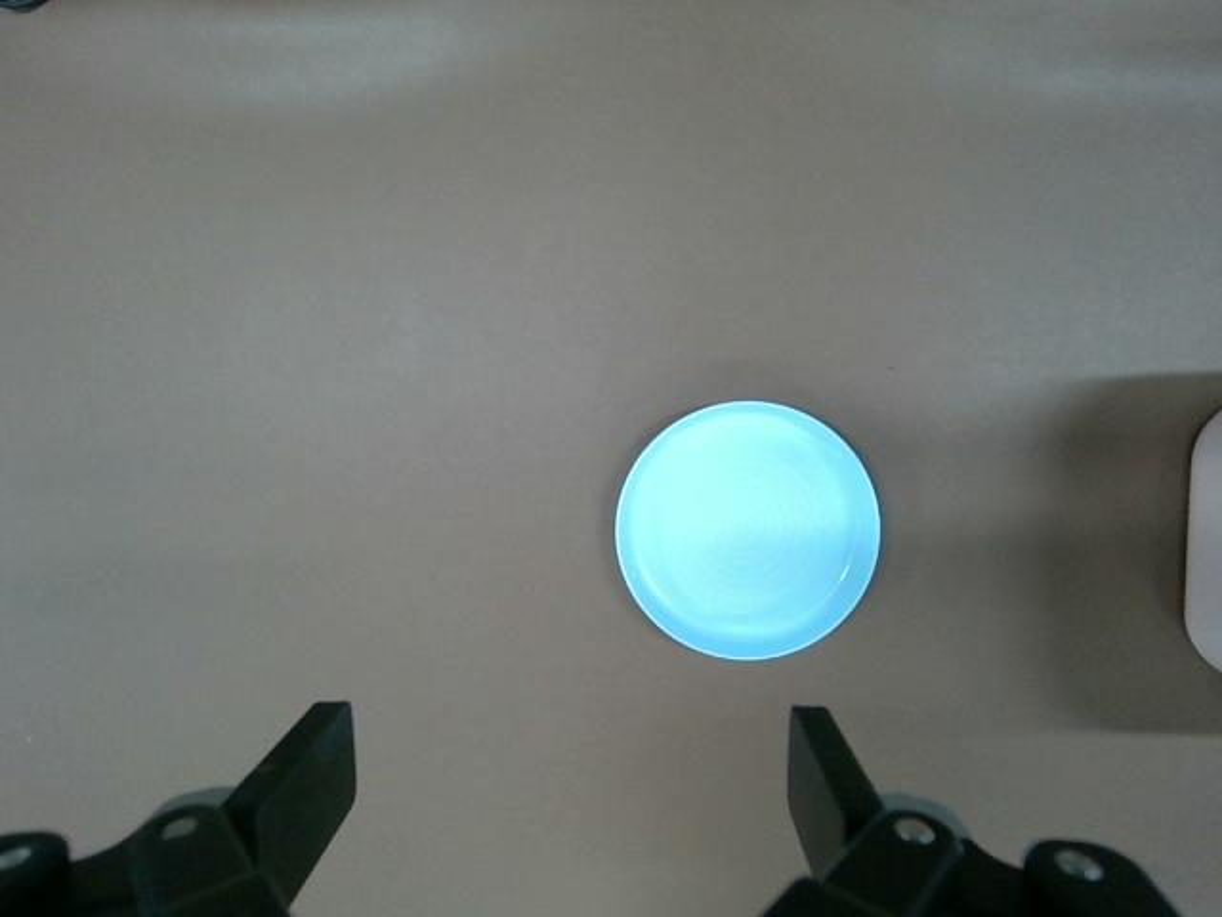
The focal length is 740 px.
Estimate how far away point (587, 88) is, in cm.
51.8
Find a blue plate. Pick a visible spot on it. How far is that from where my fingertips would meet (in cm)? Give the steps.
Where the fingertips would meet: at (570, 746), depth ≈ 16.4 cm
Blue plate: at (749, 530), depth ≈ 53.2 cm
Forward = object depth − fingertip depth = 53.2 − 16.4 = 36.8 cm
Right of the fingertips ≈ 10.5 cm
Down from the fingertips ≈ -1.7 cm
Distance = √(forward² + right² + down²) = √(36.8² + 10.5² + (-1.7)²) = 38.3 cm
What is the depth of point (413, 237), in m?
0.538
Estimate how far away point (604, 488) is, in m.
0.544
